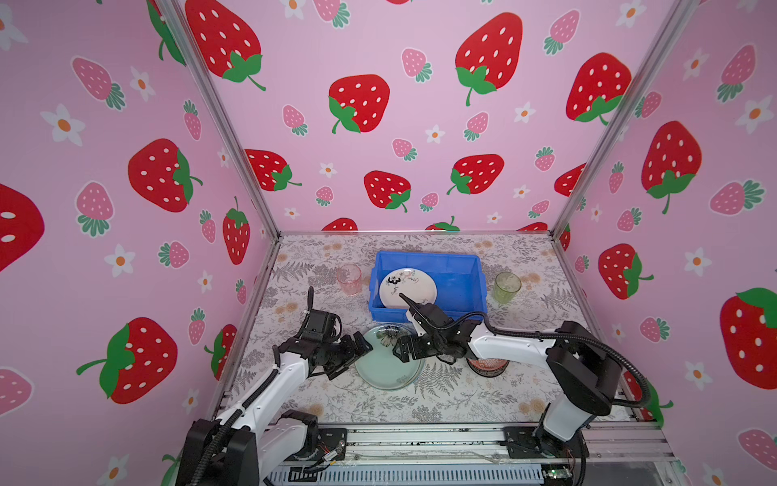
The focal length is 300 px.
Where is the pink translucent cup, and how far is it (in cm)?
(350, 279), 108.9 cm
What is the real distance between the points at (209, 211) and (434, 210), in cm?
77.6
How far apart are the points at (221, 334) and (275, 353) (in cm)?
48.0
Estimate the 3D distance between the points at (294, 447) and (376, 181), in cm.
84.0
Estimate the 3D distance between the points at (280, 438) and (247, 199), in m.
0.845
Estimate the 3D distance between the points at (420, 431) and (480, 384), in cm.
21.5
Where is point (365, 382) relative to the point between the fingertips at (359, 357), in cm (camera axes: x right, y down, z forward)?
1.7, 6.9, -0.8
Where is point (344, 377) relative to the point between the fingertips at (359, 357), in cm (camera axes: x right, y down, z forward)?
-4.9, 6.6, 1.6
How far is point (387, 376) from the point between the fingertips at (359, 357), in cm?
9.5
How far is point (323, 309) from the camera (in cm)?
101.7
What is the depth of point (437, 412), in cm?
81.0
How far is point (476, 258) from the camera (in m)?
1.033
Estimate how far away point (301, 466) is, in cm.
72.7
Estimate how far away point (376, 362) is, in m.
0.866
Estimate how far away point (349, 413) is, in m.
0.809
